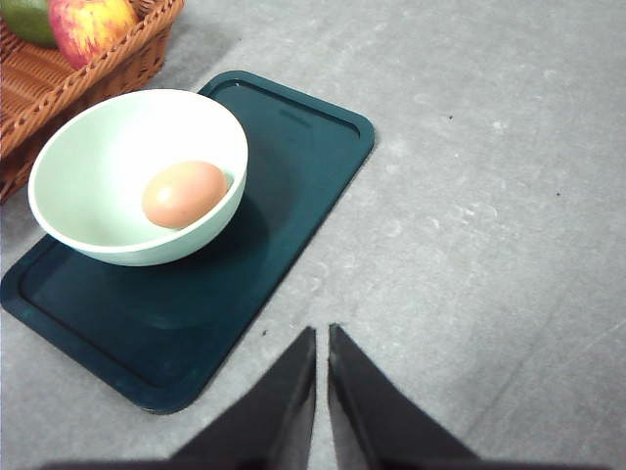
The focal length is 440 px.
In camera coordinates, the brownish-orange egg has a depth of 28.8 cm.
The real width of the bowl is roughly 12.8 cm.
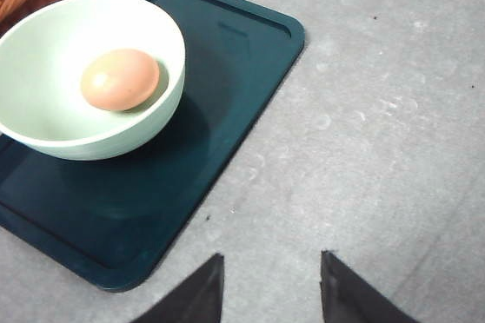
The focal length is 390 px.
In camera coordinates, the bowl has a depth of 27.9 cm.
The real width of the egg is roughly 5.8 cm.
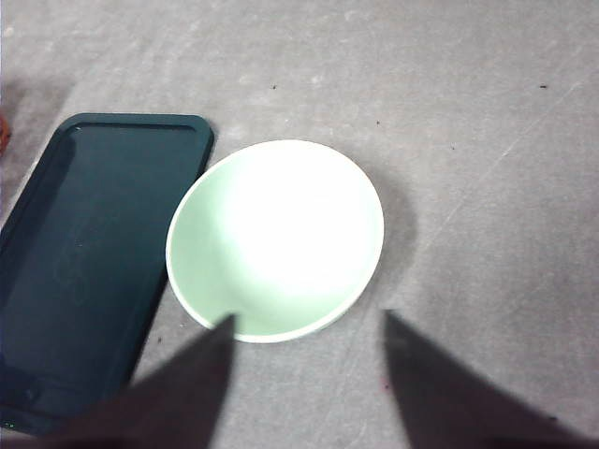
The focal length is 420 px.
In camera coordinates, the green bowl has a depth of 32.0 cm.
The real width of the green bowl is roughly 13.5 cm.
